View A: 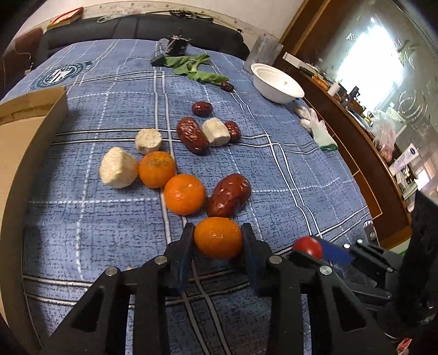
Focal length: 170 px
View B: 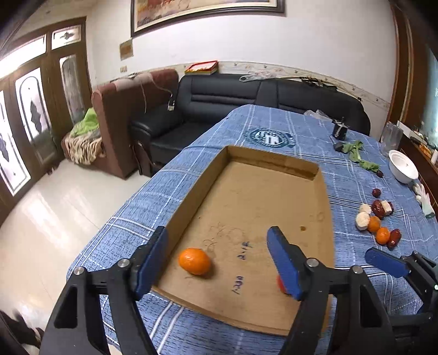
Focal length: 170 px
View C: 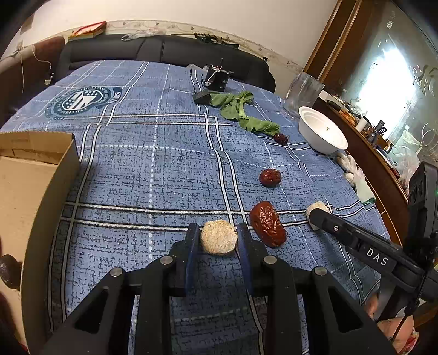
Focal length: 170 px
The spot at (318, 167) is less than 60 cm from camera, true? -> yes
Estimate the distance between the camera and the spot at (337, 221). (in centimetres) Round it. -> Its depth is about 13 cm.
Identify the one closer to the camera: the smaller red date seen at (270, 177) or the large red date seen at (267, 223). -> Pretty sure it's the large red date.
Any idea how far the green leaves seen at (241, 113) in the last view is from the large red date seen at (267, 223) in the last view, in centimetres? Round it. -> I'd say 24 cm.
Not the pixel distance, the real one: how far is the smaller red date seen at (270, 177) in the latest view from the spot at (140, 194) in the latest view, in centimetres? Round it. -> Just about 14 cm.
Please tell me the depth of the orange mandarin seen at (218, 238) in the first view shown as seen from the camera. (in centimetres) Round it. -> About 10 cm.
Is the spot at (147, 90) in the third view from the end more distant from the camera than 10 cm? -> yes
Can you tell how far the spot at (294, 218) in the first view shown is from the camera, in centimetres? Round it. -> About 17 cm from the camera.
